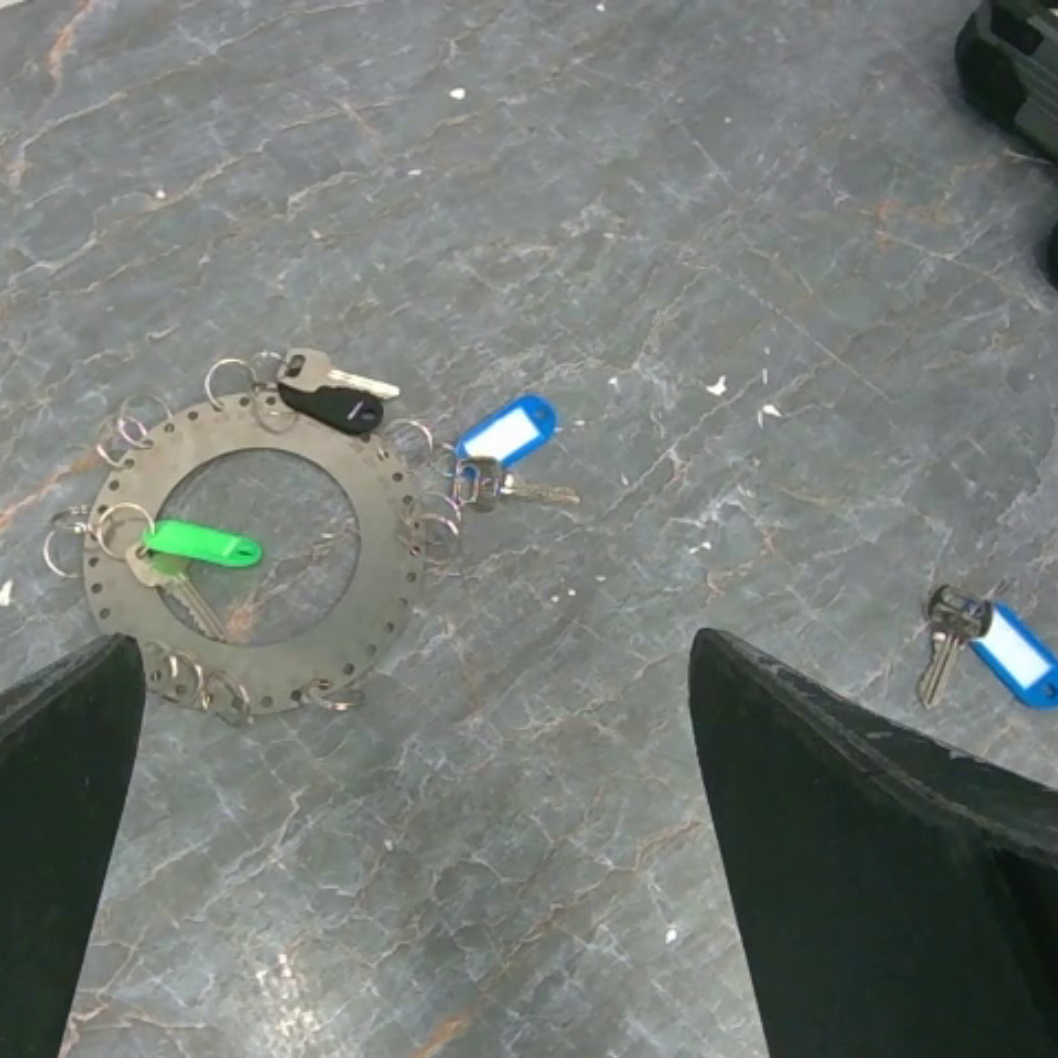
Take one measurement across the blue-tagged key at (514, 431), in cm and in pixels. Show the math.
Actual size: about 4.0 cm
Edge pixels: (475, 458), (550, 407)
Size in the image = sqrt((550 - 475)^2 + (458 - 407)^2) = 91 px
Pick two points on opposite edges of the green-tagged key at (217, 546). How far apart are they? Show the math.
Actual size: about 4.6 cm
Edge pixels: (148, 531), (260, 556)
Size in the image = sqrt((260 - 148)^2 + (556 - 531)^2) = 115 px
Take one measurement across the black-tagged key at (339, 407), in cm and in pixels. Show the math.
Actual size: about 4.9 cm
Edge pixels: (278, 387), (383, 422)
Size in the image = sqrt((383 - 278)^2 + (422 - 387)^2) = 111 px
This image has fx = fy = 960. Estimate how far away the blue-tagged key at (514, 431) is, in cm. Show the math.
Depth = focal length * actual size / size in the image = 960 * 4.0 / 91 = 42.2 cm
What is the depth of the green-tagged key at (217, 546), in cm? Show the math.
Depth = focal length * actual size / size in the image = 960 * 4.6 / 115 = 38.4 cm
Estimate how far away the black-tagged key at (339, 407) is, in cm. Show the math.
Depth = focal length * actual size / size in the image = 960 * 4.9 / 111 = 42.4 cm
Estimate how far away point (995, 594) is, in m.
0.39
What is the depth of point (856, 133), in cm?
47.4
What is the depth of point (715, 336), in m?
0.43
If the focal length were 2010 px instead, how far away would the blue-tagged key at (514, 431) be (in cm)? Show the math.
Depth = focal length * actual size / size in the image = 2010 * 4.0 / 91 = 88.4 cm
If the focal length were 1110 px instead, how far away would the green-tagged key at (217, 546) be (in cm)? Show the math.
Depth = focal length * actual size / size in the image = 1110 * 4.6 / 115 = 44.4 cm
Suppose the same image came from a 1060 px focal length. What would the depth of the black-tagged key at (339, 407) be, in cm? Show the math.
Depth = focal length * actual size / size in the image = 1060 * 4.9 / 111 = 46.8 cm
